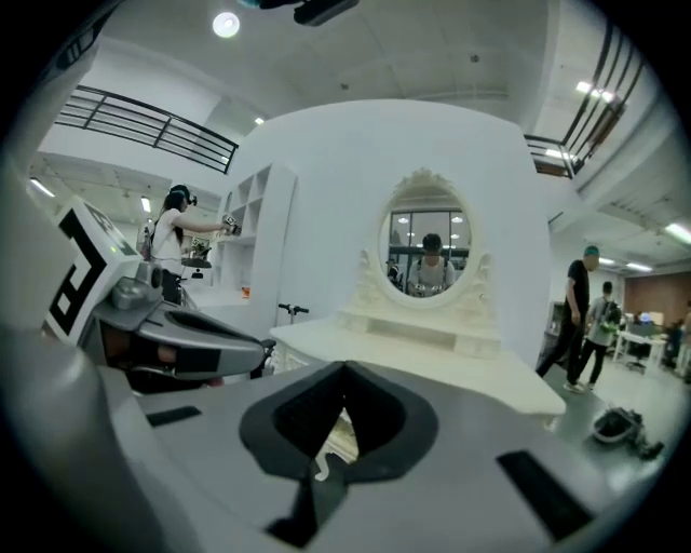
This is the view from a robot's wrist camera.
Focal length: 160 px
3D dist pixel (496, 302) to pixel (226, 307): 1459 mm.
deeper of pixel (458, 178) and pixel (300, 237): Pixel (300, 237).
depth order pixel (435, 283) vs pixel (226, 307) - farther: Pixel (226, 307).
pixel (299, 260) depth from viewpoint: 1120 mm.
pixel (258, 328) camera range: 1119 mm.
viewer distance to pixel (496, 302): 532 mm.
